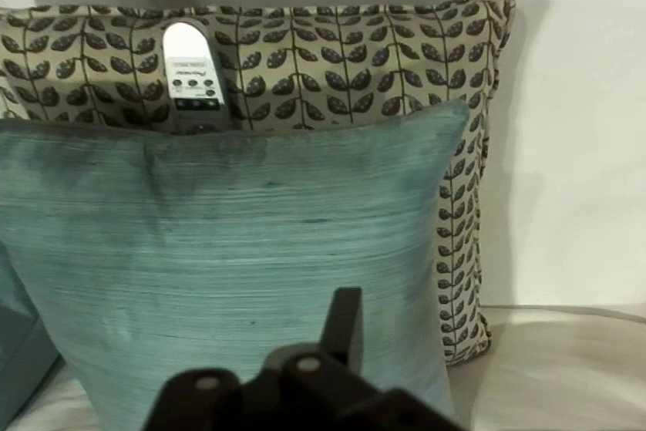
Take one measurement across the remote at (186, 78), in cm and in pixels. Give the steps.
Real span ≈ 4.1 cm
Edges: (168, 82), (219, 71)
Apparent span = sqrt((219 - 168)^2 + (82 - 71)^2) = 52 px
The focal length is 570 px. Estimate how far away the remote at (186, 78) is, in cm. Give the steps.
Distance from the camera = focal length * real span / apparent span = 570 * 4.1 / 52 = 44.9 cm
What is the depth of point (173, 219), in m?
0.38
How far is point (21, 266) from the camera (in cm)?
42.1
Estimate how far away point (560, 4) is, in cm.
54.8
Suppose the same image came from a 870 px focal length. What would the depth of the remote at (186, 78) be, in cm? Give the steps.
Distance from the camera = focal length * real span / apparent span = 870 * 4.1 / 52 = 68.6 cm
